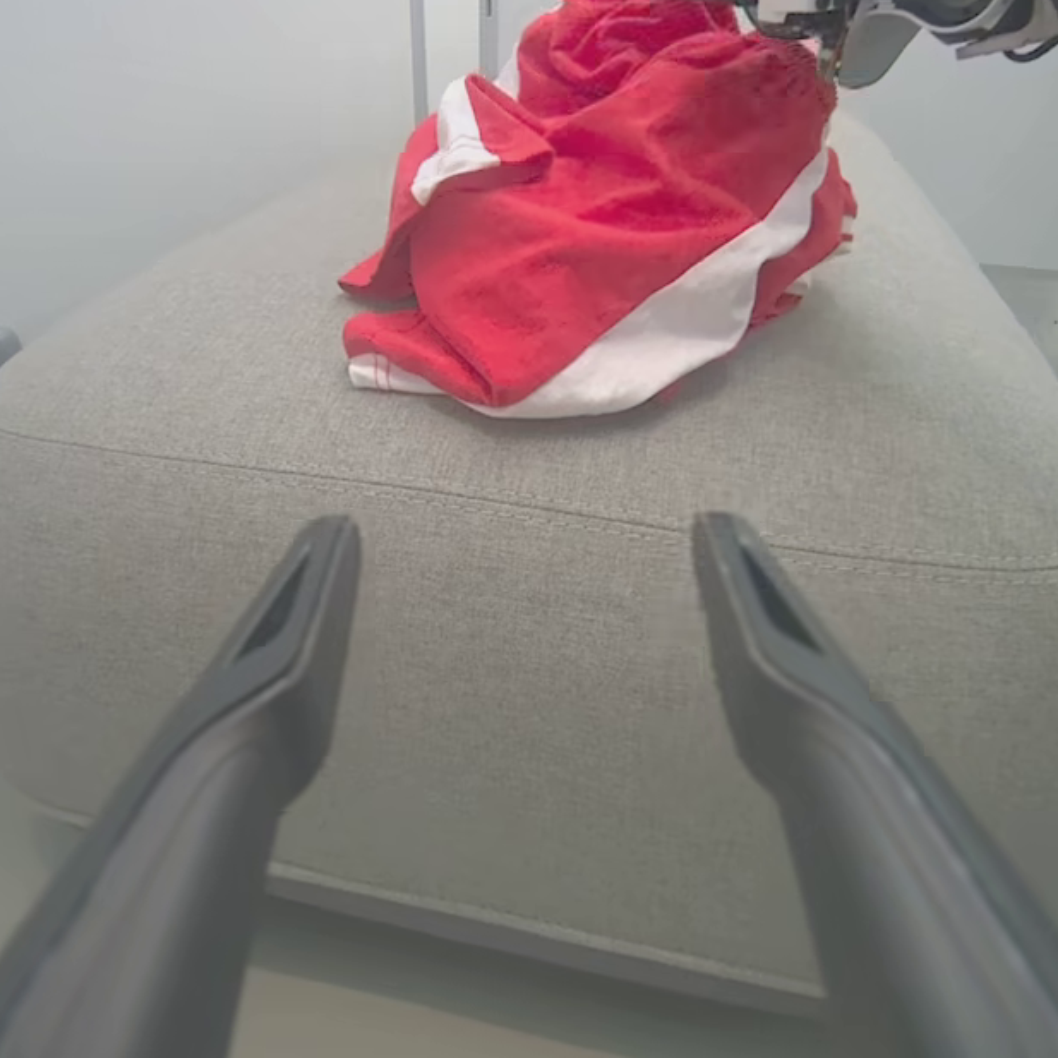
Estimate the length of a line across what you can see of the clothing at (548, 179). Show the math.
Real size ~ 16.0 cm
Edges: (459, 79), (710, 361)
Size in the image = sqrt((710 - 459)**2 + (361 - 79)**2) = 378 px
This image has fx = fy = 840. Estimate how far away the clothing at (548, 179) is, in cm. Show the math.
Distance from the camera = focal length * real size / size in the image = 840 * 16.0 / 378 = 35.6 cm
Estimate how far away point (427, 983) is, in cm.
49.2
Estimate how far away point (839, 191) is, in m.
0.372
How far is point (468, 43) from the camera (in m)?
1.443
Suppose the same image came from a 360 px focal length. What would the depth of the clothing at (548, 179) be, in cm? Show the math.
Distance from the camera = focal length * real size / size in the image = 360 * 16.0 / 378 = 15.2 cm
